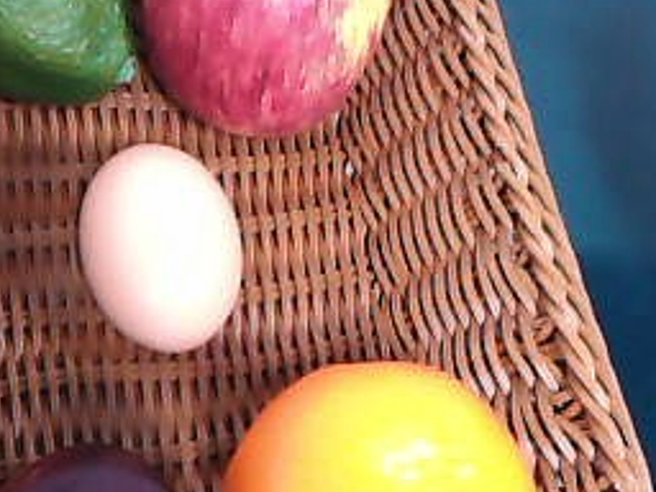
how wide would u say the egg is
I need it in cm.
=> It measures about 4.2 cm.
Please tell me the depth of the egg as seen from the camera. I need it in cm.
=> Its depth is about 30.1 cm.
